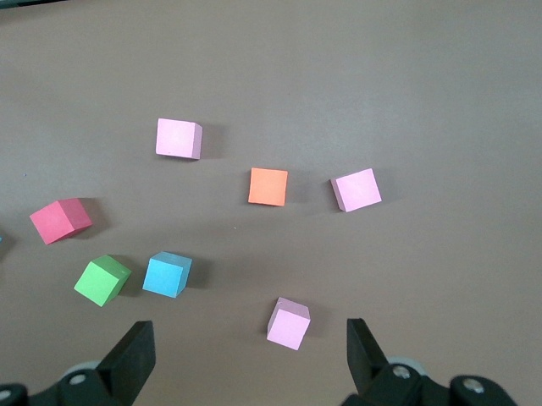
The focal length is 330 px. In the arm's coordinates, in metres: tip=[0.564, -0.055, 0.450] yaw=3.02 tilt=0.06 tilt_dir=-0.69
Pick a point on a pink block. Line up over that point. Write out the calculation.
Pink block: pixel (288, 323)
Spot straight below the gripper: (277, 216)
Error right in the picture ≈ 0.019 m
Error up in the picture ≈ -0.183 m
Picture right, in the arm's axes = (cos(yaw), sin(yaw)) = (cos(3.02), sin(3.02)) = (-0.993, 0.121)
Picture up, in the arm's axes = (-sin(yaw), cos(yaw)) = (-0.121, -0.993)
Move = error right × picture right + error up × picture up = 0.019 × (-0.993, 0.121) + (-0.183) × (-0.121, -0.993) = (0.003, 0.184) m
New position = tip + move = (0.564, -0.055) + (0.003, 0.184) = (0.567, 0.129) m
Length of the move = √(0.003² + 0.184²) = 0.184 m
Lined up before the move (within 0.02 m)? 0.184 ≥ 0.02, so no
